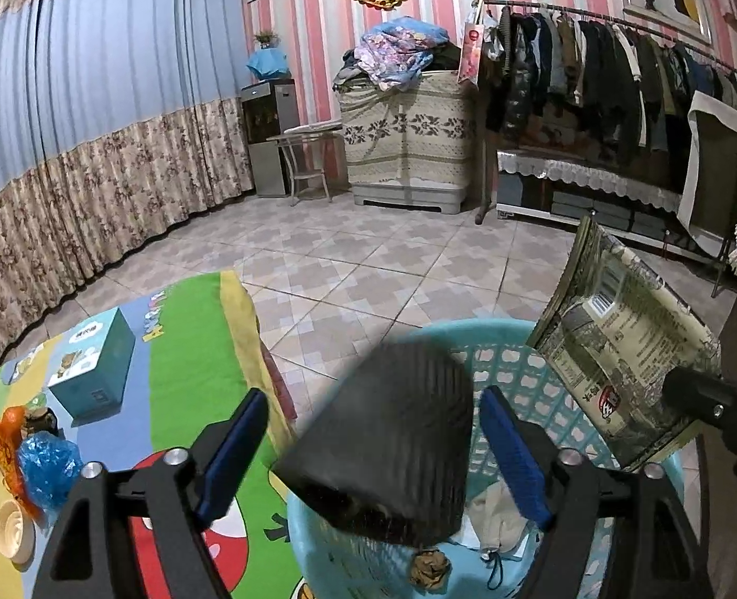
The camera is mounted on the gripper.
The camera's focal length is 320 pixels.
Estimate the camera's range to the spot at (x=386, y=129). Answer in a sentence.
In camera coordinates, the spot at (x=386, y=129) has a depth of 176 centimeters.
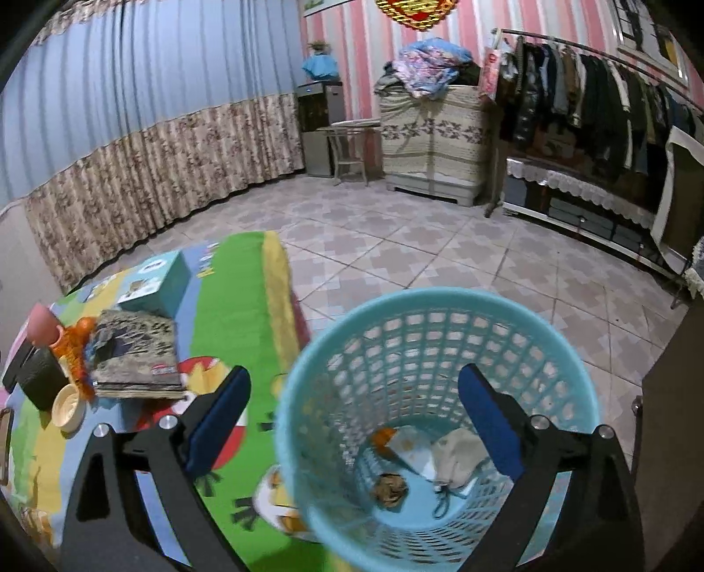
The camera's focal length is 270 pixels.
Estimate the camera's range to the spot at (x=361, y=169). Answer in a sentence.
In camera coordinates, the spot at (x=361, y=169) has a depth of 235 centimeters.
